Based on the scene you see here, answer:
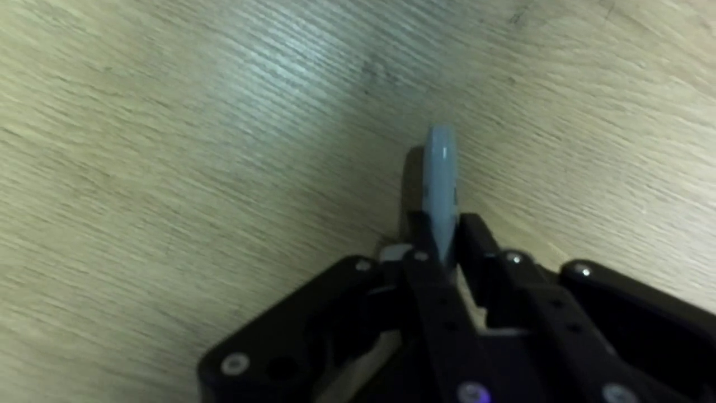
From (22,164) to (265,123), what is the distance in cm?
10.0

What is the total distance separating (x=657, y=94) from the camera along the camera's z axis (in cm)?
21.9

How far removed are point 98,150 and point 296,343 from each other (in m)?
0.139

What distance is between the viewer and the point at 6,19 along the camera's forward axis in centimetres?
17.0

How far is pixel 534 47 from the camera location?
0.208 metres

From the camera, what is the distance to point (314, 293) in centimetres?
10.7

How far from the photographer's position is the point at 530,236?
20.7 cm

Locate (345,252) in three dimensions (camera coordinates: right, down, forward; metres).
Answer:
(-0.007, 0.023, 0.191)

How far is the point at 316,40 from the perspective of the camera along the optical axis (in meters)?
0.190

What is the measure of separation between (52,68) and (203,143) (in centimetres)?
6.7

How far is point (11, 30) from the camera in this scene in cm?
17.0

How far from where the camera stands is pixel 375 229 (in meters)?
0.194

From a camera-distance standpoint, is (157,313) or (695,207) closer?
(157,313)

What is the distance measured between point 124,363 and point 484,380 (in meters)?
0.163

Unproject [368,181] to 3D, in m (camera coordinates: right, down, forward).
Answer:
(0.003, -0.010, 0.193)

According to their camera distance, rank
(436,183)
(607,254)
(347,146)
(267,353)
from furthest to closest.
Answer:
(607,254) > (347,146) > (436,183) > (267,353)

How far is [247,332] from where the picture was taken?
0.093 m

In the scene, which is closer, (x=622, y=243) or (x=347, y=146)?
(x=347, y=146)

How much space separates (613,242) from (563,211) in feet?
0.108

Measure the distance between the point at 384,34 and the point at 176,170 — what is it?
0.114 m

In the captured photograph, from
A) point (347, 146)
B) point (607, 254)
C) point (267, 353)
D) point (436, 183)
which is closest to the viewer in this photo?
point (267, 353)

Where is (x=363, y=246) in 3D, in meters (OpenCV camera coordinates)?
(0.001, 0.020, 0.193)
